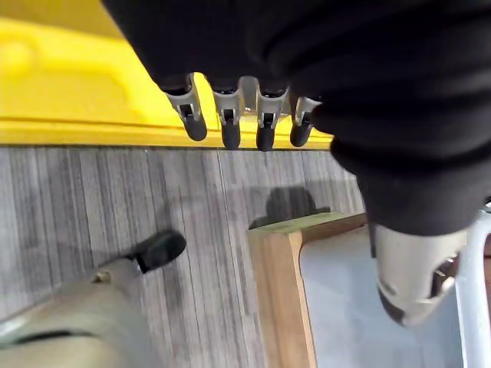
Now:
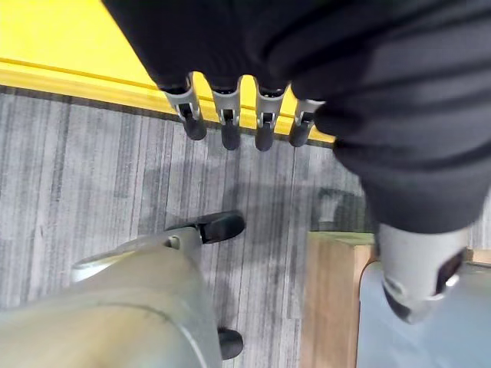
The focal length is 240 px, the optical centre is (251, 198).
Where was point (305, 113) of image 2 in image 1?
on the gripper
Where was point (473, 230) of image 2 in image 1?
hidden
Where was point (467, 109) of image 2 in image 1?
on the gripper
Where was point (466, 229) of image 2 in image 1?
on the gripper
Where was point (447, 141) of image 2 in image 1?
on the gripper
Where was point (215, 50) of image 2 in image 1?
on the gripper
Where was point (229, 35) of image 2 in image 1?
on the gripper
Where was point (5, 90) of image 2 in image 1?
out of view
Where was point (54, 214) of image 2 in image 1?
out of view
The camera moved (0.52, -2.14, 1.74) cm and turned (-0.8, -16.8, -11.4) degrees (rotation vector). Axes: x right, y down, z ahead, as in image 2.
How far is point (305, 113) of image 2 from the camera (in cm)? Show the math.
In image 1: it moves with the camera, so can't triangulate
Depth ≈ 14.5 cm
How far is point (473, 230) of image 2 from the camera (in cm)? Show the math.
In image 1: hidden, so can't triangulate
Depth ≈ 70.0 cm
